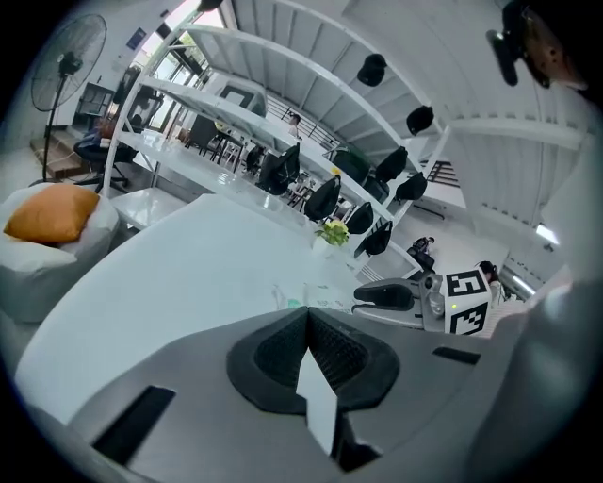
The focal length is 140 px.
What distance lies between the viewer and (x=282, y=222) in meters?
0.705

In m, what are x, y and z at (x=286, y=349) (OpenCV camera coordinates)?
(-0.011, 0.067, 0.074)

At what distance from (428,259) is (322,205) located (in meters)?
2.000

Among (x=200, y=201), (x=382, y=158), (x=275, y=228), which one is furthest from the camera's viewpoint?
(x=382, y=158)

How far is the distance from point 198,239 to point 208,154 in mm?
3074

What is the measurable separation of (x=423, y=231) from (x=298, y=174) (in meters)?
4.688

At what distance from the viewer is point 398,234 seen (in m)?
4.305

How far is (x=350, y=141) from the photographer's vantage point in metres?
1.081

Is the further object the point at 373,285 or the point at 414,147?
the point at 414,147

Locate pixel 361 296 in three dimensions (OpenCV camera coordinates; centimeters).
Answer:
(9.7, 9.8, 22.4)

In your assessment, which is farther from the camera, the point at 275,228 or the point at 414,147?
the point at 414,147

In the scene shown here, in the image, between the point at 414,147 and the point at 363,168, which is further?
the point at 414,147

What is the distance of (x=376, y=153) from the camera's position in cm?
99.2

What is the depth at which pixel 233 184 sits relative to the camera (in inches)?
31.22

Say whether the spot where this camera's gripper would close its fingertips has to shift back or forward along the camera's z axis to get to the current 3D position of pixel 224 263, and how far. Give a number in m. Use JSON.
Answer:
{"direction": "forward", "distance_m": 0.135}

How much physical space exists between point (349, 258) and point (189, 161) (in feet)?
4.206

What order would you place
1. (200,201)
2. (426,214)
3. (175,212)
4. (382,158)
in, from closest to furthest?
1. (175,212)
2. (200,201)
3. (382,158)
4. (426,214)

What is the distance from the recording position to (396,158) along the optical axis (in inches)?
26.07

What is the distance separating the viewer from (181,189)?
1096 mm

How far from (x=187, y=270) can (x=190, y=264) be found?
0.015 m

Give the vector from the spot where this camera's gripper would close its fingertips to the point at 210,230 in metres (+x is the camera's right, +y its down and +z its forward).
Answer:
(-0.227, -0.074, 0.187)

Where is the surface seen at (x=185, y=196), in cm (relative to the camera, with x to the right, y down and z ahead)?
(-117.2, -42.0, 112.7)

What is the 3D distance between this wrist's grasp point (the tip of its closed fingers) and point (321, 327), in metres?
0.025

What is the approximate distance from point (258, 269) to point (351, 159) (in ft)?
2.833

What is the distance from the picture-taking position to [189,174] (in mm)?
562

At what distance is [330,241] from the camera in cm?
52.2

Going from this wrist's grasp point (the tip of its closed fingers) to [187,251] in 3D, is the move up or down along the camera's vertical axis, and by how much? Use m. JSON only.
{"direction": "up", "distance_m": 0.032}
